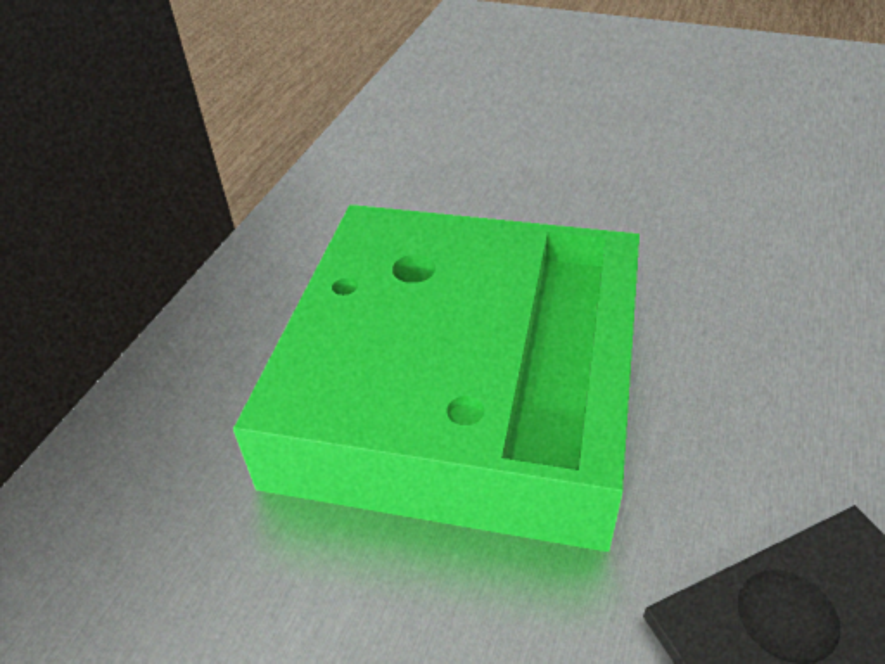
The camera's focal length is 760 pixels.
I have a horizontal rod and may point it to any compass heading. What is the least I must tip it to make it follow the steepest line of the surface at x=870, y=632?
approximately 0 degrees
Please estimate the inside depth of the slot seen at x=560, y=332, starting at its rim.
approximately 2 centimetres
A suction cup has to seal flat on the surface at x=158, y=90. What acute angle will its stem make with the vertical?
approximately 90 degrees
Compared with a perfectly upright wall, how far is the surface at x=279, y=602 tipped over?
approximately 90 degrees
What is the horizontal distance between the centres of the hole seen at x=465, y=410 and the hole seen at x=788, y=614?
approximately 14 centimetres
